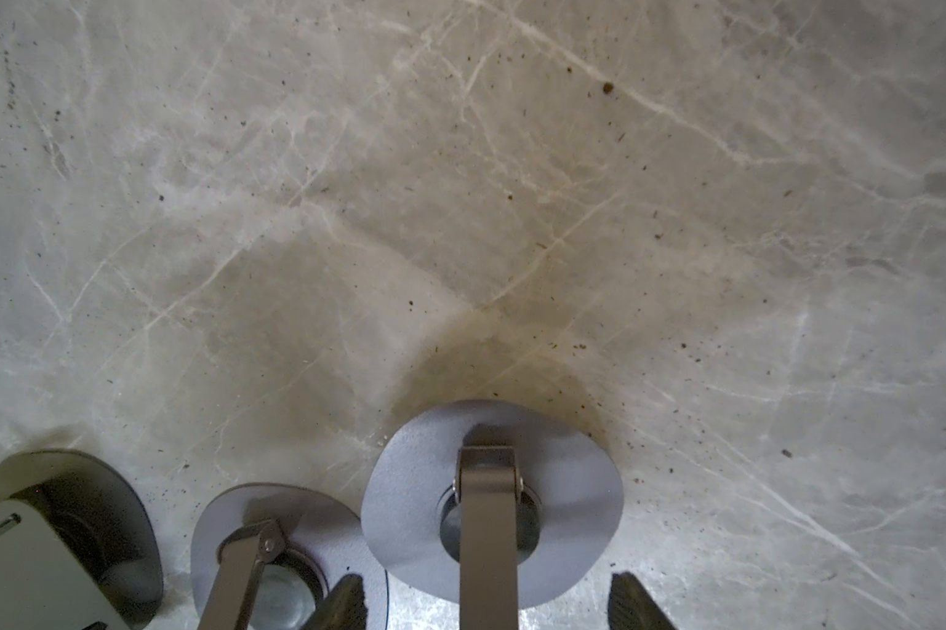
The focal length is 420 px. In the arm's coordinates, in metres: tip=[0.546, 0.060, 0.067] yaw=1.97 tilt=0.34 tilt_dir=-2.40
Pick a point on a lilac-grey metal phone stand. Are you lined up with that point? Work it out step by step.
Lilac-grey metal phone stand: pixel (490, 501)
Spot straight below the gripper: (483, 593)
Error right in the image ≈ 0.000 m
Error up in the image ≈ 0.013 m
Image right, in the arm's axes = (cos(yaw), sin(yaw)) = (cos(1.97), sin(1.97)) = (-0.389, 0.921)
Image up, in the arm's axes = (-sin(yaw), cos(yaw)) = (-0.921, -0.389)
Move = error right × image right + error up × image up = 0.000 × (-0.389, 0.921) + 0.013 × (-0.921, -0.389) = (-0.012, -0.005) m
New position = tip + move = (0.546, 0.060) + (-0.012, -0.005) = (0.534, 0.055) m
Length of the move = √((-0.012)² + (-0.005)²) = 0.013 m
Lined up (within 0.02 m)? 0.013 < 0.02, so yes
